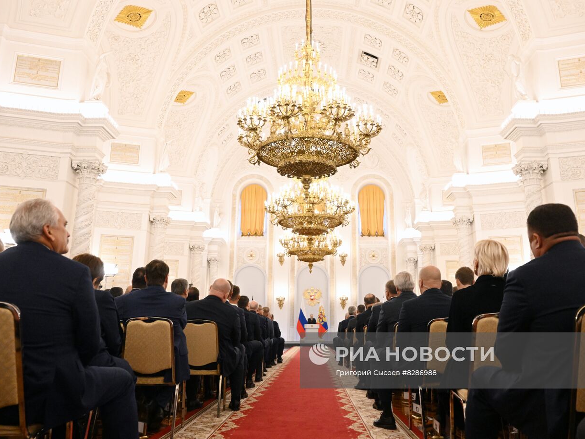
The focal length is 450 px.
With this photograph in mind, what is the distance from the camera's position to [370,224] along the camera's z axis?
22811mm

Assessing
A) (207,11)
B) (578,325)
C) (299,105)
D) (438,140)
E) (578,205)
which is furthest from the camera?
(438,140)

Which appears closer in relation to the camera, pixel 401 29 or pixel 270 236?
pixel 401 29

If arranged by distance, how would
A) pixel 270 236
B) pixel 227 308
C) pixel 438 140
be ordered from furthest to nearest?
1. pixel 270 236
2. pixel 438 140
3. pixel 227 308

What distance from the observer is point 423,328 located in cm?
388

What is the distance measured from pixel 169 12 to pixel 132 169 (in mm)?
4444

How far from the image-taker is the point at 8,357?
1842 mm

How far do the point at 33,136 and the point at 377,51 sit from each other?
1144cm

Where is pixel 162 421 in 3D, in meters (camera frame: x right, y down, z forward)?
(-1.24, 1.93, 4.29)

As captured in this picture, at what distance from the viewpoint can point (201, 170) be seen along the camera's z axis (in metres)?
18.0

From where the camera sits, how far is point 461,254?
1246 cm

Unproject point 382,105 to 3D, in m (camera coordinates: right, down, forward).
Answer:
(3.62, -4.58, 17.99)

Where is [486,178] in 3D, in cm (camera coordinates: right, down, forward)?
(523, -110, 1197)

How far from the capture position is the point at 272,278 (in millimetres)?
22176

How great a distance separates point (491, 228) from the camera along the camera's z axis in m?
11.5

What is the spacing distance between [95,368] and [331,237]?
42.6ft

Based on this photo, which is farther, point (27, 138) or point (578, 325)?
point (27, 138)

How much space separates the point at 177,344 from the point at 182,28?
11.3m

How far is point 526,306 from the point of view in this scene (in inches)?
73.0

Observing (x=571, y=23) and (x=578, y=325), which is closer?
(x=578, y=325)

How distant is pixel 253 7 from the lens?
1431 centimetres

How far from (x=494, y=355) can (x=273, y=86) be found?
17.2 m

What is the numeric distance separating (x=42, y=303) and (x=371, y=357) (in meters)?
4.54
